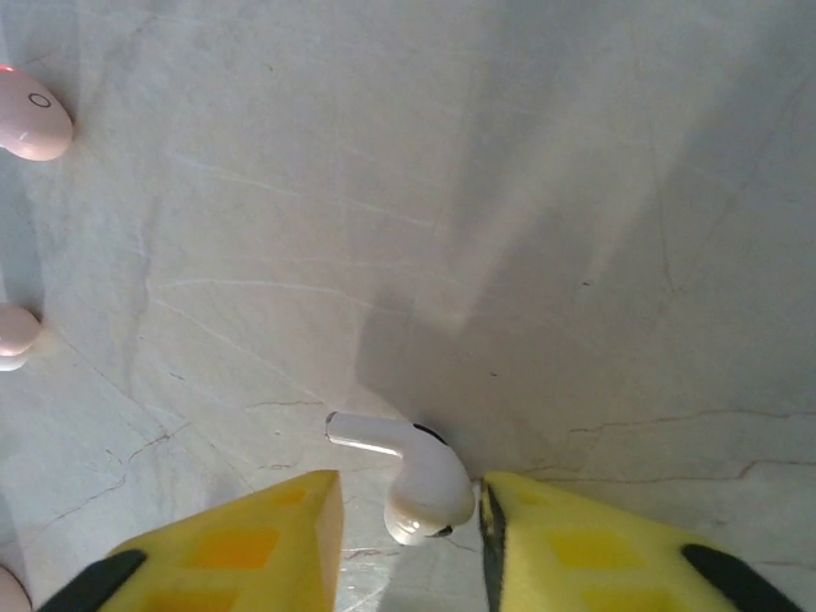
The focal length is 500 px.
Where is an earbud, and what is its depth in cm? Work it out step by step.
Pixel: (431, 500)
Opposite edges: (373, 417), (449, 533)
Apparent size = sqrt((449 - 373)**2 + (533 - 417)**2) = 139 px
Physical size ~ 2.6 cm
Depth = focal length * physical size / apparent size = 500 * 2.6 / 139 = 9.4 cm
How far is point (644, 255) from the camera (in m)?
0.07
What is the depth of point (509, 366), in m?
0.09
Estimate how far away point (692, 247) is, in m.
0.07
